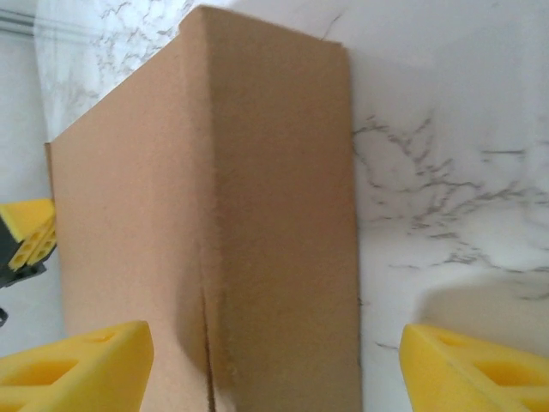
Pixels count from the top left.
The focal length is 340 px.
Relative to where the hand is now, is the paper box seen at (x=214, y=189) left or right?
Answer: left
